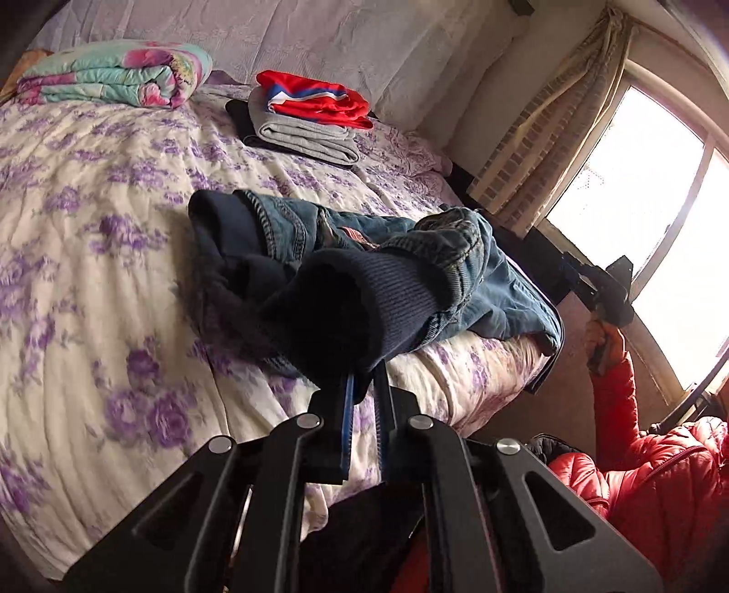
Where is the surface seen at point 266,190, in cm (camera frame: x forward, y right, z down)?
(30.5, -11.4, -13.0)

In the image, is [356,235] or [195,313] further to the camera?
[356,235]

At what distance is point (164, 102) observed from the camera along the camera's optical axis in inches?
11.90

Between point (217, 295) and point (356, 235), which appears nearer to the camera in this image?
point (217, 295)

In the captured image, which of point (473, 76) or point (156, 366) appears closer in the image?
point (156, 366)

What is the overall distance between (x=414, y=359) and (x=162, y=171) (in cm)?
28.3

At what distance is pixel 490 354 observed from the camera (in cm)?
29.2

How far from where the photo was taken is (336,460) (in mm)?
64

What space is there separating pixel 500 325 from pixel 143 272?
384 mm

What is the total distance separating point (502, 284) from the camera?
416 millimetres

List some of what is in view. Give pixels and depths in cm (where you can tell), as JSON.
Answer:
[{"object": "denim pants", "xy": [410, 269], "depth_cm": 12.1}, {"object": "floral bed", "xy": [91, 192]}]

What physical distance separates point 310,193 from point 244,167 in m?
0.100

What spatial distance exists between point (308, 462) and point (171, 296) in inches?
4.58

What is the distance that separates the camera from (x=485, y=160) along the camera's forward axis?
3.359 feet

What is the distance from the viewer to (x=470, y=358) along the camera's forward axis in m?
0.261

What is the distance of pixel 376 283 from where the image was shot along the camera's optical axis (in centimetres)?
10.3

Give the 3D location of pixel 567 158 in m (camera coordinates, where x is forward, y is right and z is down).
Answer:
(0.735, 0.765, -0.523)

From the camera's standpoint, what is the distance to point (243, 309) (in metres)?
0.136
